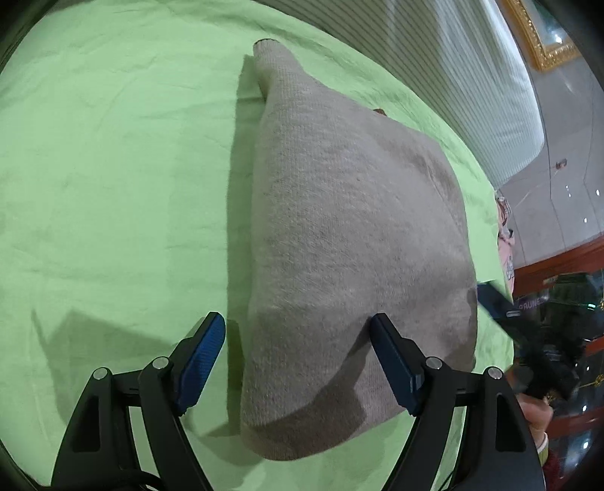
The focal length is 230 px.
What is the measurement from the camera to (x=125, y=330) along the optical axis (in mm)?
82

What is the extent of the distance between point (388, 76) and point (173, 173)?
321 mm

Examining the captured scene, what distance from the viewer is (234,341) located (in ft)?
0.359

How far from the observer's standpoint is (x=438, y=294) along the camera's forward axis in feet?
0.488

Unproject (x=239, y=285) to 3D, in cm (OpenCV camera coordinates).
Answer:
(-3.2, 1.9, 11.9)

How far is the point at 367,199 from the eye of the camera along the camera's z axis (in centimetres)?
12.7

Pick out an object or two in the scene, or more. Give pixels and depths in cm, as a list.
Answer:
- beige knit garment (351, 234): 11.5 cm
- green sheet (113, 170): 9.4 cm

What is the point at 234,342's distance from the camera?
10.9 cm

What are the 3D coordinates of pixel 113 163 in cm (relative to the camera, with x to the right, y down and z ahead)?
(-10.8, -5.0, 9.4)

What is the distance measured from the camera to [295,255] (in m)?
0.103

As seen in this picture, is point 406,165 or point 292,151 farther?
point 406,165

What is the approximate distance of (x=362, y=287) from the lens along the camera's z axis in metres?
0.112

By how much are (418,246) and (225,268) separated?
122 mm

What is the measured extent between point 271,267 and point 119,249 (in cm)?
7.9

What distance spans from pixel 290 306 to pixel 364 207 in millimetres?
68

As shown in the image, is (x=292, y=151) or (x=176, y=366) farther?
(x=292, y=151)

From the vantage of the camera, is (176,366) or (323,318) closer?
(176,366)

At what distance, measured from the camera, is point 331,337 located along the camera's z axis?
10.0 centimetres
